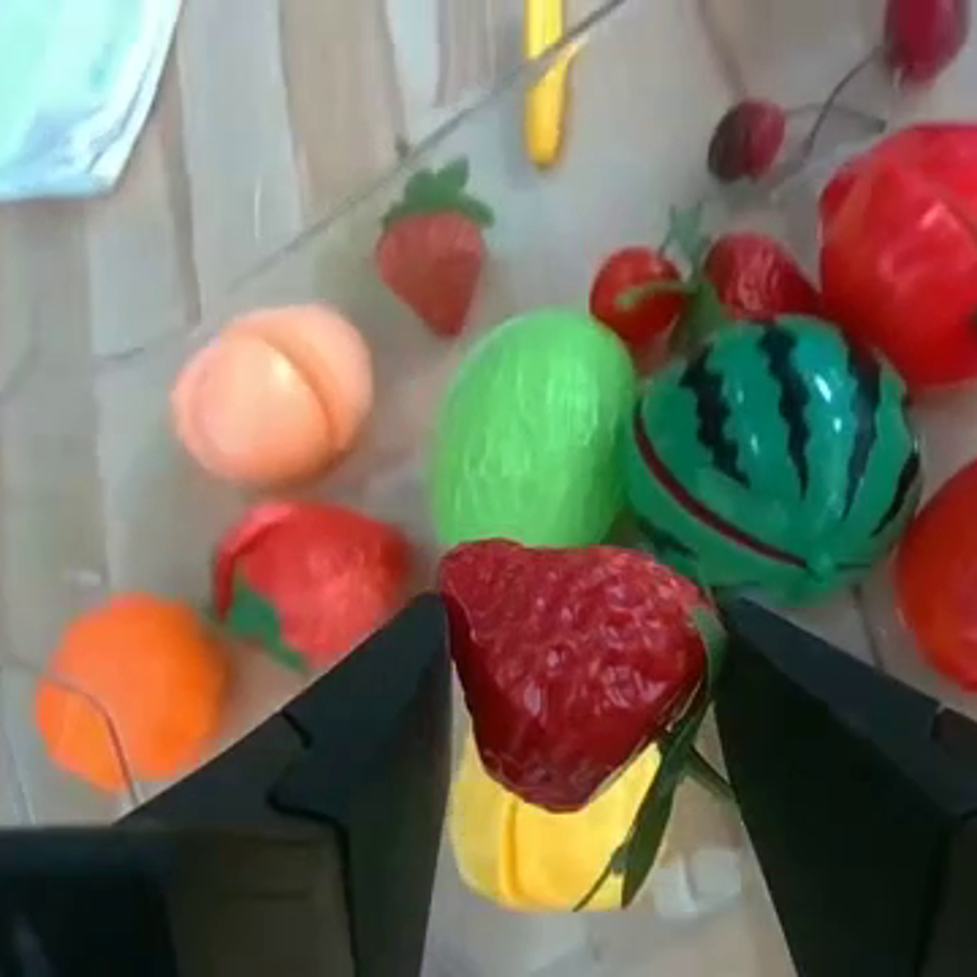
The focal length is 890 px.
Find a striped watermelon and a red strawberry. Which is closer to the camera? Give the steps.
Striped watermelon: at (774, 460), depth ≈ 16.5 cm
Red strawberry: at (576, 666), depth ≈ 9.4 cm
Depths: 9.4 < 16.5
Closer: red strawberry
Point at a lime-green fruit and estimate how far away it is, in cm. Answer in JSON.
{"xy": [530, 430], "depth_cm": 19.7}
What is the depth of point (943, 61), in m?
0.23
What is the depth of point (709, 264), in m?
0.21
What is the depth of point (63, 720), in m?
0.24
